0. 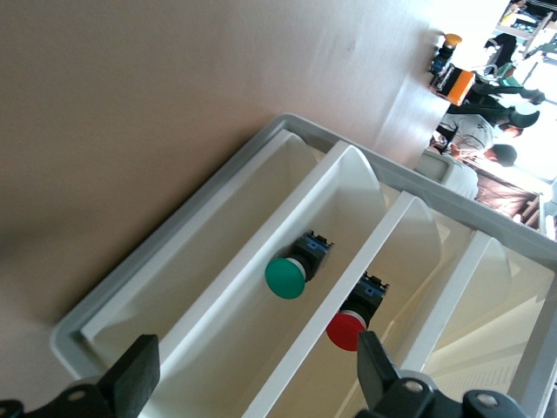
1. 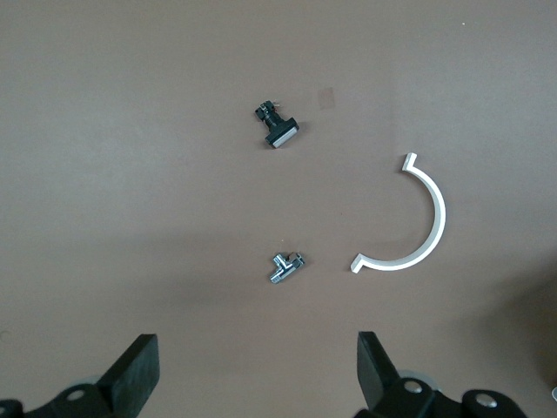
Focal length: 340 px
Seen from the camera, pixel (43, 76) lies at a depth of 0.53 m.
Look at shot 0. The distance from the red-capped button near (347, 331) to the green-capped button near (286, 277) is 0.07 m.
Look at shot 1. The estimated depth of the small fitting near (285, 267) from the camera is 0.51 m.
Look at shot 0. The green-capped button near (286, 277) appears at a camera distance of 0.30 m.
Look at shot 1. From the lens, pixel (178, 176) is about 0.53 m away.
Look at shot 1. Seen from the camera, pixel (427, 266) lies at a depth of 0.51 m.
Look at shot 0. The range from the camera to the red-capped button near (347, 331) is 0.28 m.
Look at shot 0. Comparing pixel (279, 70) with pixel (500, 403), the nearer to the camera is pixel (500, 403).
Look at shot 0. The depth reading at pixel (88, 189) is 0.21 m.
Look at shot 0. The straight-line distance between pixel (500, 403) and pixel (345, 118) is 0.45 m.
